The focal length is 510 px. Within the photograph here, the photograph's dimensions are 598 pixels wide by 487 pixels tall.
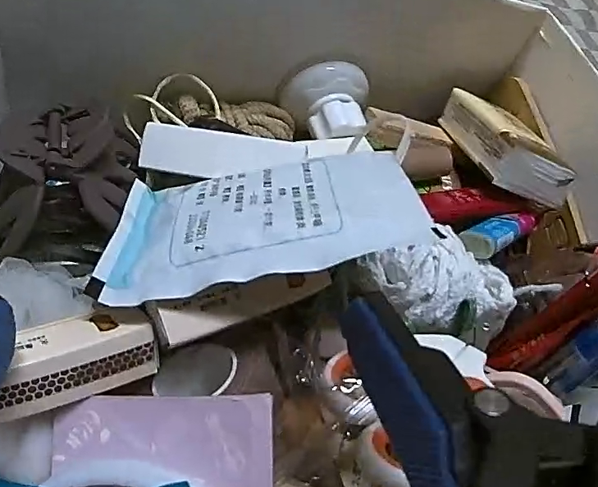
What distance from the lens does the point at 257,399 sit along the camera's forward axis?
128mm

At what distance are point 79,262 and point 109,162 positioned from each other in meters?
0.041

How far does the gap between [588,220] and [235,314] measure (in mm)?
218

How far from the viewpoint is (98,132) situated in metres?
0.165

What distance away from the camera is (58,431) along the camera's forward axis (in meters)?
0.127

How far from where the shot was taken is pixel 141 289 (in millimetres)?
136

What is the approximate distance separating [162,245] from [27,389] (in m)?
0.058

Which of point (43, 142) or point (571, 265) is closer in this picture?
point (43, 142)

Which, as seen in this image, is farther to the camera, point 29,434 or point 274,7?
point 274,7

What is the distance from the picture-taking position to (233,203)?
0.511 ft

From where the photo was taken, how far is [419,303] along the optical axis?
190 mm

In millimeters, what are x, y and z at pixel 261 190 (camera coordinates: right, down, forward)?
(-12, -17, 161)

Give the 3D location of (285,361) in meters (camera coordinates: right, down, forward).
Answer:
(-0.003, 0.036, 0.152)

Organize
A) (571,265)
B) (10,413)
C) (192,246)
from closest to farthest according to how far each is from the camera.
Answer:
1. (10,413)
2. (192,246)
3. (571,265)

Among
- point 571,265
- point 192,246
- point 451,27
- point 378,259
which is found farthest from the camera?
point 451,27

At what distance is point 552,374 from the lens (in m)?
0.194

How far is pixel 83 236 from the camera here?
0.156 m

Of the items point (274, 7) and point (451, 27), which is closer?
point (274, 7)

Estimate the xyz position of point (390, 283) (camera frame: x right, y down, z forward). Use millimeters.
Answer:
(34, 15, 187)

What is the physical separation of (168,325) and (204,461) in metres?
0.039

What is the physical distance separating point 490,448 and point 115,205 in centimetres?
14.0

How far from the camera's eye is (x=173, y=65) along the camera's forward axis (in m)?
0.215

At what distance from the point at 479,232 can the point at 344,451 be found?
0.115 metres
